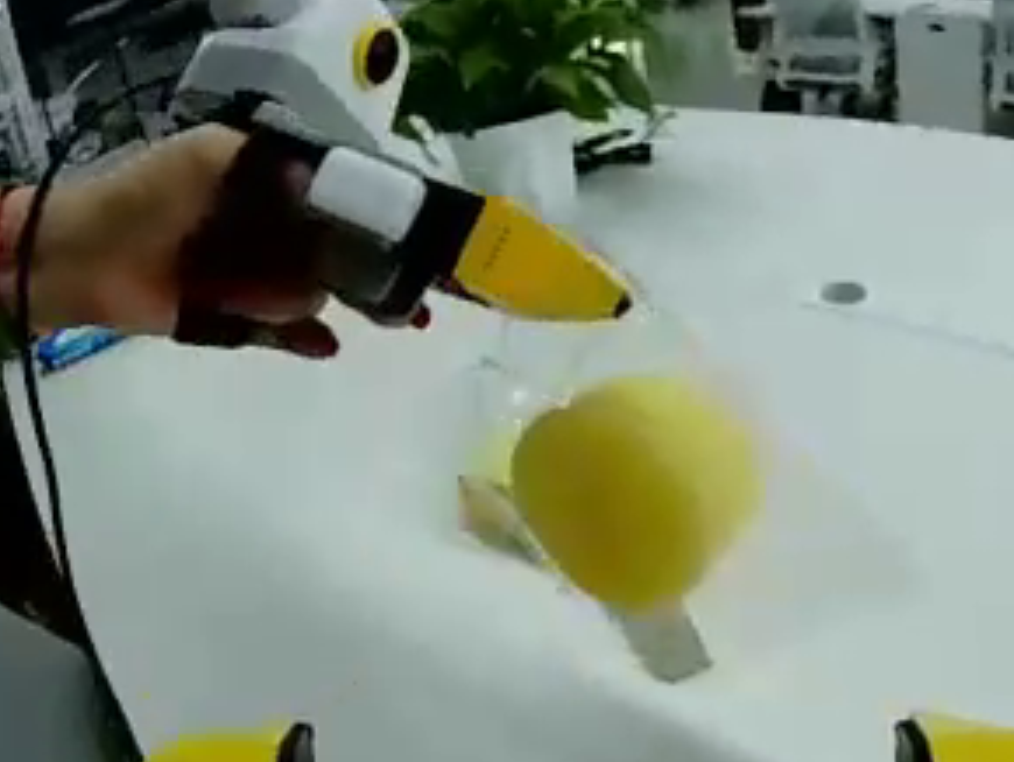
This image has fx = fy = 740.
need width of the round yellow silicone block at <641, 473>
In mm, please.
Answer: I'd put it at 77 millimetres.
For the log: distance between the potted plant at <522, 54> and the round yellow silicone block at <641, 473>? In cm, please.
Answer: Estimated: 68.1 centimetres.
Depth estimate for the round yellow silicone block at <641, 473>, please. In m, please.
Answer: Close to 0.227 metres.
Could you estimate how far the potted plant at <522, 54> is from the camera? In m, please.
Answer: Somewhere near 0.756 metres.
